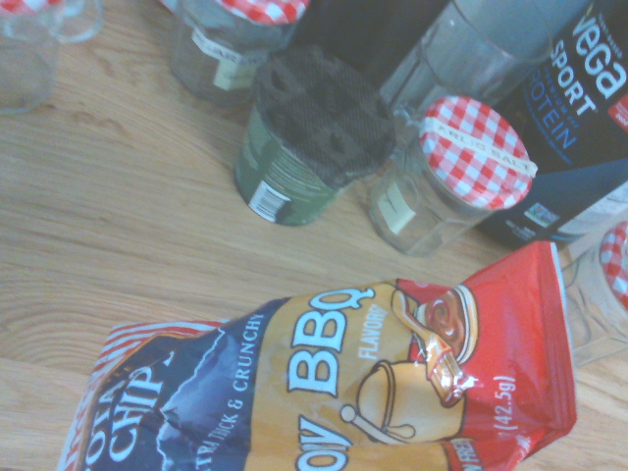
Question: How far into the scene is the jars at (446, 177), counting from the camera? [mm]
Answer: 341 millimeters

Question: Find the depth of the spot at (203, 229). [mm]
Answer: 363 millimeters

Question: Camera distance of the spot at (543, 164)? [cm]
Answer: 39.5 centimeters

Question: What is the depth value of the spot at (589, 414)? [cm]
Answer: 41.4 centimeters

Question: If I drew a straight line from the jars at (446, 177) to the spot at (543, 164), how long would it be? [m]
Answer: 0.093 meters

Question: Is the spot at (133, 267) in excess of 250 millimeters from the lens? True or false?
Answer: True

